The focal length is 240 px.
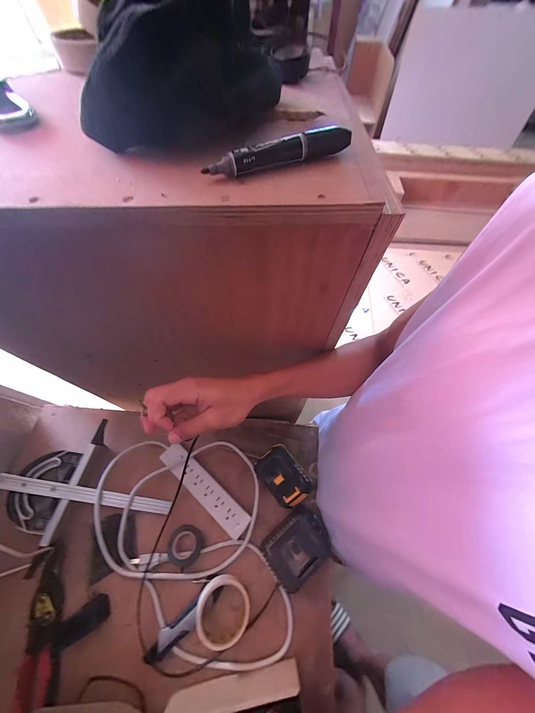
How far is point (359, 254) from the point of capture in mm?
232

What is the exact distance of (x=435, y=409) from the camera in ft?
0.682

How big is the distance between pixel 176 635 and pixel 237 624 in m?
0.106

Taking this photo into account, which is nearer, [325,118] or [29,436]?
[325,118]

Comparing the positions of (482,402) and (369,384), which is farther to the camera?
(369,384)

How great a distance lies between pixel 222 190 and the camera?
195mm

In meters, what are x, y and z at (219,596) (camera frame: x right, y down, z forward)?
(-0.090, 0.448, 0.443)

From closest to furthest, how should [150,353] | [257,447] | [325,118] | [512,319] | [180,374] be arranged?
1. [512,319]
2. [325,118]
3. [150,353]
4. [180,374]
5. [257,447]

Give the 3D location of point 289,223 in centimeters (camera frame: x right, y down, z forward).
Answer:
(1.9, -11.3, 20.1)

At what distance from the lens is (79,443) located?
54.7 centimetres

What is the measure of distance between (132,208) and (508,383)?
30.7 centimetres

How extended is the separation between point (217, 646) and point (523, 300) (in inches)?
24.73

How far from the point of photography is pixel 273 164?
0.669 ft

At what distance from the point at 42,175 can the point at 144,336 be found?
204 millimetres

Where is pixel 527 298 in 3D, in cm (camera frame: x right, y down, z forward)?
(18.6, -4.1, 17.0)

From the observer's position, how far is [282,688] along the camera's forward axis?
0.354 m

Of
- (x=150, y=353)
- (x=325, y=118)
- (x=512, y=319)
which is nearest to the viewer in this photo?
(x=512, y=319)

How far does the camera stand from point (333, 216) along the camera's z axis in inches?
7.74

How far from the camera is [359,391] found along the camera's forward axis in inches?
14.31

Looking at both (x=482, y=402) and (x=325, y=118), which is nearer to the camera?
(x=482, y=402)

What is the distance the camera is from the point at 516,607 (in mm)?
152

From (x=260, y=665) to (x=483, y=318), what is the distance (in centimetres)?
61.6

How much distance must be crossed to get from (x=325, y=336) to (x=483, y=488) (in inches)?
9.35
